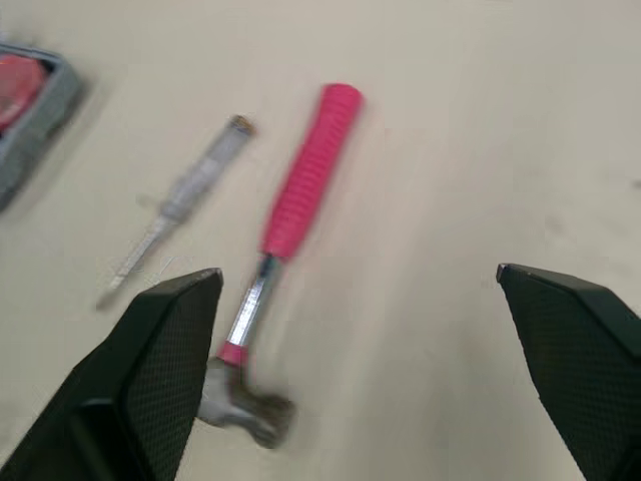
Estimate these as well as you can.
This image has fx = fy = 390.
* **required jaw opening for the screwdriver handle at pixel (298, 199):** 19 millimetres
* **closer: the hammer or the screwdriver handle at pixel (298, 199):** the hammer
